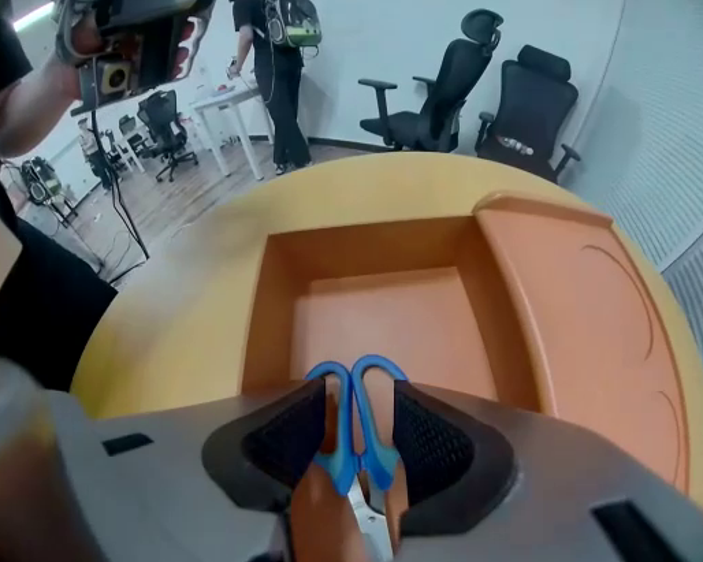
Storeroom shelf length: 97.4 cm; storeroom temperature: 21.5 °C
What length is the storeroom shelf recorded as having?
The storeroom shelf is recorded as 97.4 cm long.
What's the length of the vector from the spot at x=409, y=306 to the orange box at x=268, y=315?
~3.9 in.
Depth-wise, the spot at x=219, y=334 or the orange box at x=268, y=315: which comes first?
The orange box at x=268, y=315.
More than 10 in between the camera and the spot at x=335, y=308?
No.
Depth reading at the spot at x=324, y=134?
~71.8 in.
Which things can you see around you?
Scissors, orange box, round table, office chairs, white desk, people, backpack
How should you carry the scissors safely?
Closed, with a firm grip
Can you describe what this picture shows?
A gripper holds blue-handled scissors over an open orange box on a round yellow table, with office chairs and people in the room behind.
